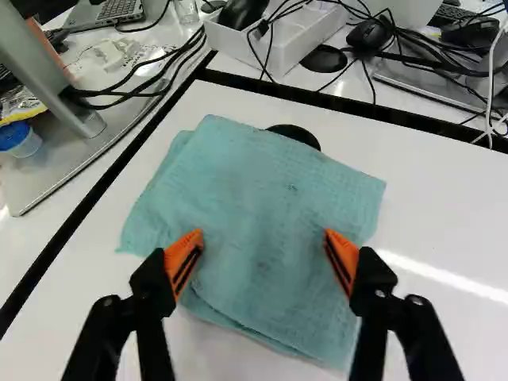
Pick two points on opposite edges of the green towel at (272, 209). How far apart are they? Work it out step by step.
Real size ≈ 20.1 cm
Edges: (224, 326), (301, 142)
Apparent size = √((301 − 224)² + (326 − 142)²) = 199 px
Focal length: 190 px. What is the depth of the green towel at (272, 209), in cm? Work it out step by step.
Distance = focal length × real size / apparent size = 190 × 20.1 / 199 = 19.2 cm
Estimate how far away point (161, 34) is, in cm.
47.2
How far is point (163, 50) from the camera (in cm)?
43.6
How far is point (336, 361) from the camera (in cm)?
14.5
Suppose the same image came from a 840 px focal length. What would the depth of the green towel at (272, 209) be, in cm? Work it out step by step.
Distance = focal length × real size / apparent size = 840 × 20.1 / 199 = 84.8 cm
